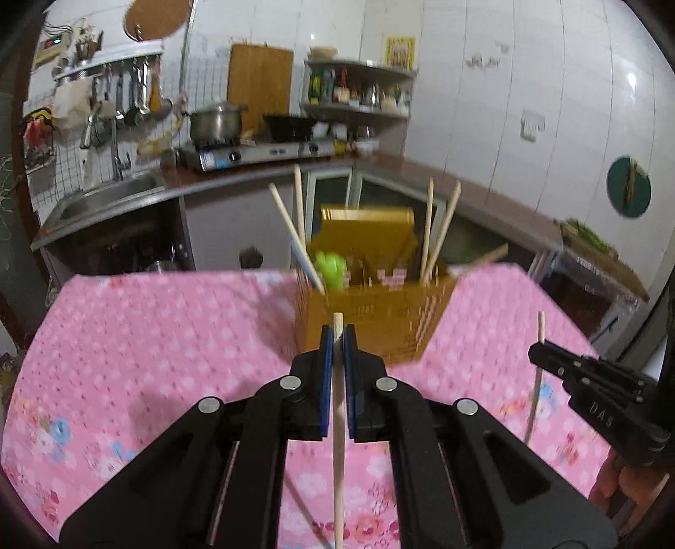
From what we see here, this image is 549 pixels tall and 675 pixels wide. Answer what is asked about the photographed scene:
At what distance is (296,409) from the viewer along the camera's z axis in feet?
0.222

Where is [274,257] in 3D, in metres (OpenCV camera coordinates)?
(-0.328, -0.063, 1.351)

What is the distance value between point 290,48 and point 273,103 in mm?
419

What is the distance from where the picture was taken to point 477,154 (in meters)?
1.327

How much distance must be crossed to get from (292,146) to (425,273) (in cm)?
104.3

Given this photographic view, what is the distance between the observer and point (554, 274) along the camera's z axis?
0.837 metres

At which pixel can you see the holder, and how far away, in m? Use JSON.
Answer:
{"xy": [371, 313], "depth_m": 0.234}

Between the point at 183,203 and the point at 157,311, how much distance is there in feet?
2.099

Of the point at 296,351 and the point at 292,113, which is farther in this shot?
the point at 292,113

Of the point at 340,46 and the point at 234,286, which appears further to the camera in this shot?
the point at 340,46

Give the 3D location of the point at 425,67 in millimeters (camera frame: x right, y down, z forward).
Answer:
(591, -1354, 1290)

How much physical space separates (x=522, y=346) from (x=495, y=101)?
1.490m

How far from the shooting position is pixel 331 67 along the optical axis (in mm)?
1336

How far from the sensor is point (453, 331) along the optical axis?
1.180 feet

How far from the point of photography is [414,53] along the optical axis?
1283mm

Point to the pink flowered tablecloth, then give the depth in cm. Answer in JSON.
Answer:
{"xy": [148, 338], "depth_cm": 26.9}

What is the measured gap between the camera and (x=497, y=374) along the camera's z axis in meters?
0.293

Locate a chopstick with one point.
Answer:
(338, 422)

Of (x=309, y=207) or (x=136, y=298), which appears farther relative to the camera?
(x=309, y=207)

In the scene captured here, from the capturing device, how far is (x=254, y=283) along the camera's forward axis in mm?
396
